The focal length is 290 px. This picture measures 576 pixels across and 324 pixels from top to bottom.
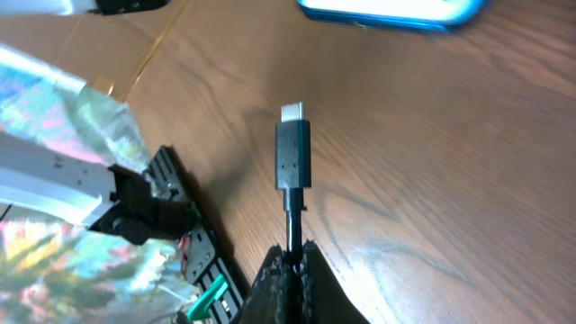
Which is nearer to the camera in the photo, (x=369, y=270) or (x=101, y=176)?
(x=369, y=270)

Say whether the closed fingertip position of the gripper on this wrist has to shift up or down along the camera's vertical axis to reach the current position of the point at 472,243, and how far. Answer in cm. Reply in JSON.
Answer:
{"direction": "down", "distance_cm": 4.0}

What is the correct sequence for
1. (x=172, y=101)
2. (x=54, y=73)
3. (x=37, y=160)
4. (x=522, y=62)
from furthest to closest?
1. (x=54, y=73)
2. (x=172, y=101)
3. (x=37, y=160)
4. (x=522, y=62)

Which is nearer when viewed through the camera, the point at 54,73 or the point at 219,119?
the point at 219,119

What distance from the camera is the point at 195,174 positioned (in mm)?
540

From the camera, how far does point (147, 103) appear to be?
2.477ft

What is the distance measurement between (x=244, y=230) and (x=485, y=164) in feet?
1.02

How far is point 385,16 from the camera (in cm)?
37.6

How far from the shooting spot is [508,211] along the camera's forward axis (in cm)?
25.2

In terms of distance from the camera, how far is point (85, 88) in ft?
2.63

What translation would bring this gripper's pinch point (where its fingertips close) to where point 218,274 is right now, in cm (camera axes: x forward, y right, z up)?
(30.6, -9.2, -12.2)

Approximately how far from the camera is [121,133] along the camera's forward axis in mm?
916

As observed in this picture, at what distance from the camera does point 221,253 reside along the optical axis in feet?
1.40

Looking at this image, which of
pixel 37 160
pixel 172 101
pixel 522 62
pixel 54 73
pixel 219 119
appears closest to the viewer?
pixel 522 62

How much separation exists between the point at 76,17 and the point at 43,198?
25.19 inches

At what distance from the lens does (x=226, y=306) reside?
382 millimetres

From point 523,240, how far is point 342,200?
6.71 inches

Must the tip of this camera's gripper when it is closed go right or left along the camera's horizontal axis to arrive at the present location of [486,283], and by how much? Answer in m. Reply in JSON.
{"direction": "right", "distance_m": 0.172}

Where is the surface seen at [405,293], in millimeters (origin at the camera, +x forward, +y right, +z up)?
(281, 116, -129)

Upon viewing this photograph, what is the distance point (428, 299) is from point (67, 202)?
0.38 m

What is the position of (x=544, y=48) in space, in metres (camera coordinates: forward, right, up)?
(0.272, 0.243, 0.105)

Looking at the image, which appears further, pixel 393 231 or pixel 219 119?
pixel 219 119

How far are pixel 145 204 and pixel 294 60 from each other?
0.31 meters

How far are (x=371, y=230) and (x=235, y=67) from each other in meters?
0.40

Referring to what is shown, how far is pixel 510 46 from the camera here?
0.29 meters

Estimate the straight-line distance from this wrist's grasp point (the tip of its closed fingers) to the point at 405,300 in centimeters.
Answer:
23.9

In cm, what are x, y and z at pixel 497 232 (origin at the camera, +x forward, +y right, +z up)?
(25.2, 18.5, -6.3)
